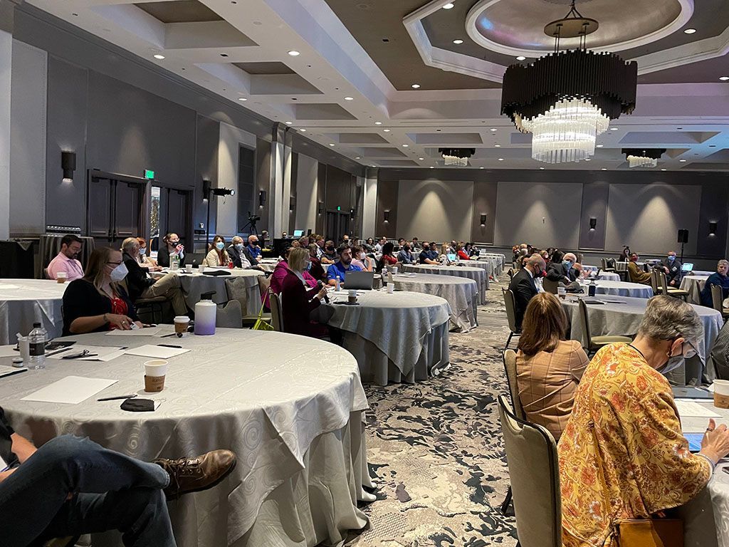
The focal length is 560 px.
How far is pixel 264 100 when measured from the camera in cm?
1332

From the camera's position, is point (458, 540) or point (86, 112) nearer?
point (458, 540)

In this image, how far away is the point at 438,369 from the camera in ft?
20.8

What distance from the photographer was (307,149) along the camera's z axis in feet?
62.6

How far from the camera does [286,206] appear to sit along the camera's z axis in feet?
56.6

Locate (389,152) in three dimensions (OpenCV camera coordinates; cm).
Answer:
(102, -487, 2270)

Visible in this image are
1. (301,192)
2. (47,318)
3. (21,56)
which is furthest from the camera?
(301,192)

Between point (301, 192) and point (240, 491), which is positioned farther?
point (301, 192)

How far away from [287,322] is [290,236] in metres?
13.1

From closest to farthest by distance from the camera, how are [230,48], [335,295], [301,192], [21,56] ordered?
[335,295] < [21,56] < [230,48] < [301,192]

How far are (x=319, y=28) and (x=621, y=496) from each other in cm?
877

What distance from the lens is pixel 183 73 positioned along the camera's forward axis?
11.2 m

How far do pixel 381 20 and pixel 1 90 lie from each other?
554 cm

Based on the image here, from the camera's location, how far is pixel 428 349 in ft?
19.7

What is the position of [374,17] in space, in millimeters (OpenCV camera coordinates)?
(162, -4019, 8836)

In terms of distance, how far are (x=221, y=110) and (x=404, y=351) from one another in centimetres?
979

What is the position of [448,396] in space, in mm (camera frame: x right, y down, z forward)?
(814, 1185, 5430)

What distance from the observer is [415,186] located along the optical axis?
26547 mm

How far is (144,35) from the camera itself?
9.20m

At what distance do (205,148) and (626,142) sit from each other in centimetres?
1200

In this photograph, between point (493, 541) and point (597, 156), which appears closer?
point (493, 541)

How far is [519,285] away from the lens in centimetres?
673

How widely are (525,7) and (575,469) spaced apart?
835cm
